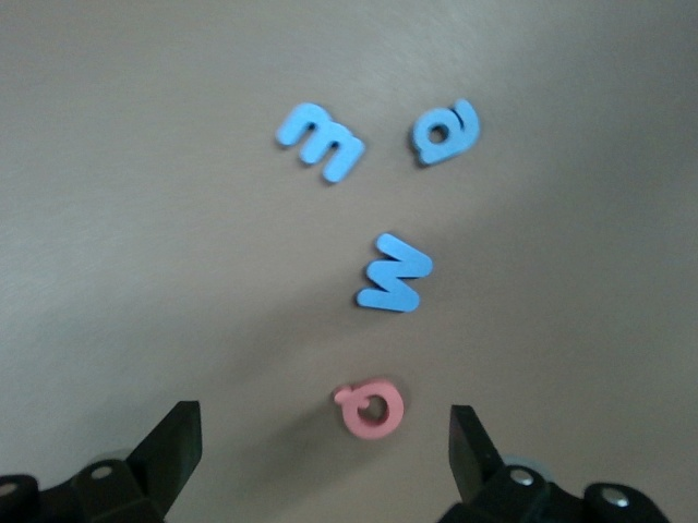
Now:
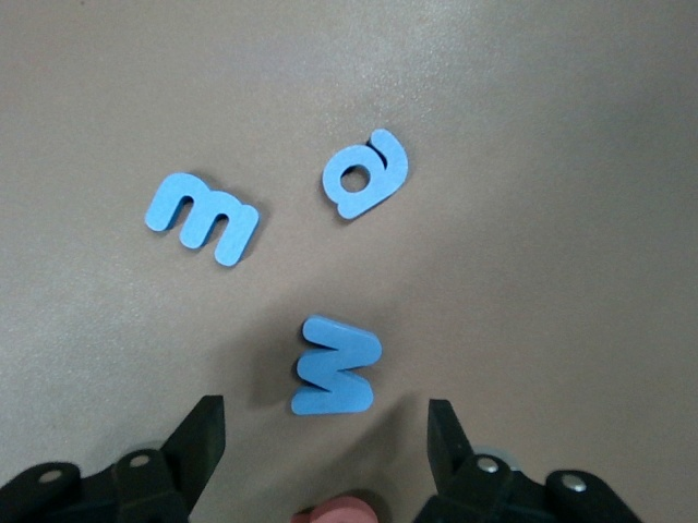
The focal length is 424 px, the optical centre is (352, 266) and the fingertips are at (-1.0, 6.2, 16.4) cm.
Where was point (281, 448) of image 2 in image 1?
[342, 331]
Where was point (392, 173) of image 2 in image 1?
[465, 136]
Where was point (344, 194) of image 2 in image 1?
[427, 144]
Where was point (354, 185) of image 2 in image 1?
[435, 139]
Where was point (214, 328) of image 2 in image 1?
[311, 229]
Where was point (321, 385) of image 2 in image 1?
[383, 286]
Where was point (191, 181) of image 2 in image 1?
[316, 111]
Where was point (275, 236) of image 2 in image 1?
[370, 166]
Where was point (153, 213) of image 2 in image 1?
[283, 130]
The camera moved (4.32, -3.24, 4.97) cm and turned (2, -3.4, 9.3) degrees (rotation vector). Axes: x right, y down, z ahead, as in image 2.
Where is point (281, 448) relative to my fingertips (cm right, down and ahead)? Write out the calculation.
In image 1: (342, 331)
Lens distortion: small
Without the rotation = (342, 331) rotated by (-2, 3.4, -9.3) degrees = (379, 345)
Parallax in y = 345 - 448 = -103 px
Pixels from centre = 345 - 266 = 79 px
Depth = (focal length * move down - pixels from centre * move ahead) / parallax = (424 * (-3.24) - 79 * 4.97) / (-103) = (-1373.76 - 392.63) / (-103) = -1766.39 / (-103) = 17.1 cm
Right of the camera = (x - centre x) * depth / focal length = (281 - 352) * 17.1 / 424 = -2.9 cm
Down from the camera = (y - centre y) * depth / focal length = (448 - 266) * 17.1 / 424 = 7.3 cm
From the fingertips = (right, down, depth) - fingertips = (-2.9, 7.3, 17.1) - (-1.0, 6.2, 16.4) = (-1.9, 1.1, 0.7) cm
Would closing now pinch that exact spot? maybe
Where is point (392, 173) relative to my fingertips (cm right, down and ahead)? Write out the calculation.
In image 1: (465, 136)
Lens distortion: small
Without the rotation = (465, 136) rotated by (-2, 3.4, -9.3) degrees = (469, 131)
Parallax in x = 469 - 392 = 77 px
Pixels from centre = 469 - 352 = 117 px
Depth = (focal length * move right - pixels from centre * move ahead) / parallax = (424 * 4.32 - 117 * 4.97) / 77 = (1831.68 - 581.49) / 77 = 1250.19 / 77 = 16.2 cm
Right of the camera = (x - centre x) * depth / focal length = (392 - 352) * 16.2 / 424 = 1.5 cm
Down from the camera = (y - centre y) * depth / focal length = (173 - 266) * 16.2 / 424 = -3.6 cm
From the fingertips = (right, down, depth) - fingertips = (1.5, -3.6, 16.2) - (-1.0, 6.2, 16.4) = (2.5, -9.8, -0.2) cm
Would closing now pinch that exact spot? no
